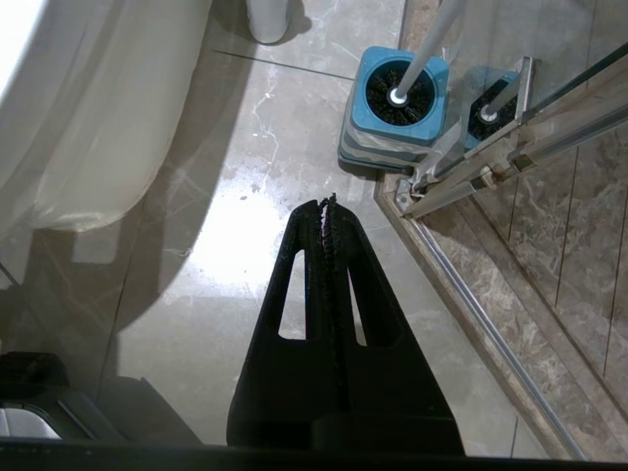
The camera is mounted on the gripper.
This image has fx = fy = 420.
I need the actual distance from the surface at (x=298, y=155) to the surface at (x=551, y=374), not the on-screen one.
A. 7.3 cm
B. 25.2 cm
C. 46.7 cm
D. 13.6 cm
C
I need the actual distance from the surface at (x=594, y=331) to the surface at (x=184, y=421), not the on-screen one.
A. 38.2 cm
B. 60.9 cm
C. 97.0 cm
B
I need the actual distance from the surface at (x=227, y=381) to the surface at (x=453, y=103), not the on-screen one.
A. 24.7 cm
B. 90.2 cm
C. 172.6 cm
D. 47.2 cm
D
